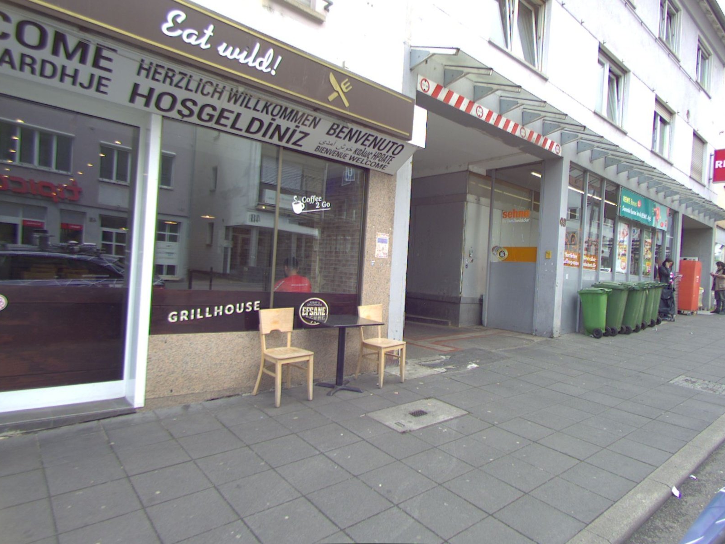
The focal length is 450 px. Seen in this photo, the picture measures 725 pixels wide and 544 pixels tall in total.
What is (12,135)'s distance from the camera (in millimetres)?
5699

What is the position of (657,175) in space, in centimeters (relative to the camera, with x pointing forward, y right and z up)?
(1077, 720, 226)

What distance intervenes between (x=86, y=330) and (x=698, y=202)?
1601 centimetres

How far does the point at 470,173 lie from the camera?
31.5 ft

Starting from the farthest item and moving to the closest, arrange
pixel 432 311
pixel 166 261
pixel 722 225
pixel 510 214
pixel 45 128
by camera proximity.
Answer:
pixel 722 225 → pixel 166 261 → pixel 432 311 → pixel 510 214 → pixel 45 128

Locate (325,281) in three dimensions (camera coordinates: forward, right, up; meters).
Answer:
(6.08, -0.49, -0.12)

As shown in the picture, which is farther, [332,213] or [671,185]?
[671,185]

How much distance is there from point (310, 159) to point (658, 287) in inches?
368

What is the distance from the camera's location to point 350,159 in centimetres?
523

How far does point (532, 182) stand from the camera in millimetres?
11031

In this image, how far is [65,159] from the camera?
6997 mm

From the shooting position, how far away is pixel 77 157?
6.73 meters

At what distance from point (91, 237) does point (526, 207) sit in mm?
11544

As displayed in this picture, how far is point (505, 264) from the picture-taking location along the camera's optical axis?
9492 mm

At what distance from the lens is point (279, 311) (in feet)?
15.3

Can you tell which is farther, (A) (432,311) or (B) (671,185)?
(B) (671,185)

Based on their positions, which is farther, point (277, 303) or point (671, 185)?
point (671, 185)

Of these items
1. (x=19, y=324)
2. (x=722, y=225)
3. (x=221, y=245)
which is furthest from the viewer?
(x=722, y=225)

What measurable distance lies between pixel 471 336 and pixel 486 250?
102 inches

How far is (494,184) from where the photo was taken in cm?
972

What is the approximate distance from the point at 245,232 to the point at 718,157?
1616 centimetres

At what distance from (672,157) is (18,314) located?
14651 mm

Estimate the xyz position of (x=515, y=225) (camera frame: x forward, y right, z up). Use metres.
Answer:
(10.69, 3.68, 1.07)
